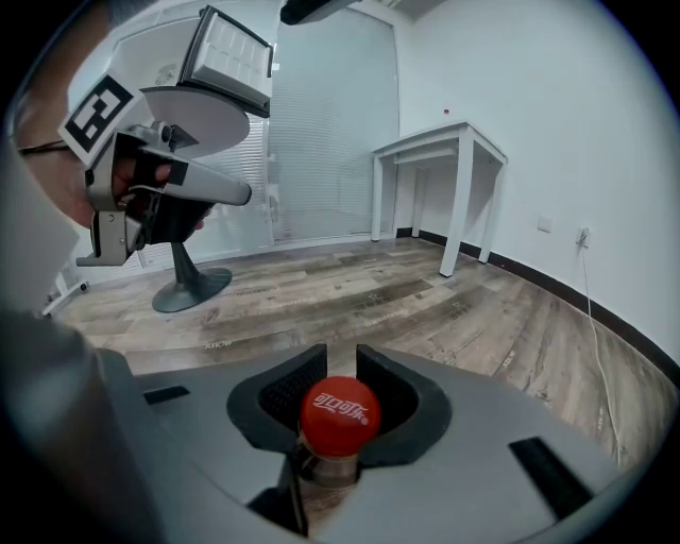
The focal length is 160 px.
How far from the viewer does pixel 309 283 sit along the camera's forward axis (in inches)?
27.28

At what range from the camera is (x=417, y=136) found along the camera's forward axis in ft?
2.243

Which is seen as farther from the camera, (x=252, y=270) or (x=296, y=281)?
(x=252, y=270)

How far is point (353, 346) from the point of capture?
1.274ft

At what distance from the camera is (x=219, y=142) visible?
0.545 metres

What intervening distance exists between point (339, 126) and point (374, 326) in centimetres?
128.0

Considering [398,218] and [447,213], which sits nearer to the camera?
[447,213]

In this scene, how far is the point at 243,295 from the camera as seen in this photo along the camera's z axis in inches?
23.12

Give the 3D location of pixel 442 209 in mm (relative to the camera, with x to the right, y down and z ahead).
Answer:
(854, -489, 1196)

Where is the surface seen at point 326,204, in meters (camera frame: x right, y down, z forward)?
(-0.116, -0.466, 1.144)

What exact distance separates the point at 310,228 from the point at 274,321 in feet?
2.758

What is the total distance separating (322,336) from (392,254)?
0.786 m

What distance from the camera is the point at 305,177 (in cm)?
101.1

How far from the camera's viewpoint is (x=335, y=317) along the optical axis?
1.625 feet

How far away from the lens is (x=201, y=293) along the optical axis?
21.71 inches

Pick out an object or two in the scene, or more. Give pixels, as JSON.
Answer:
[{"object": "red-capped dark soda bottle", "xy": [338, 415]}]

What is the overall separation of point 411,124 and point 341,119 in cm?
60.9

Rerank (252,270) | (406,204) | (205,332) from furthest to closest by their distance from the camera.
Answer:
(406,204) → (252,270) → (205,332)
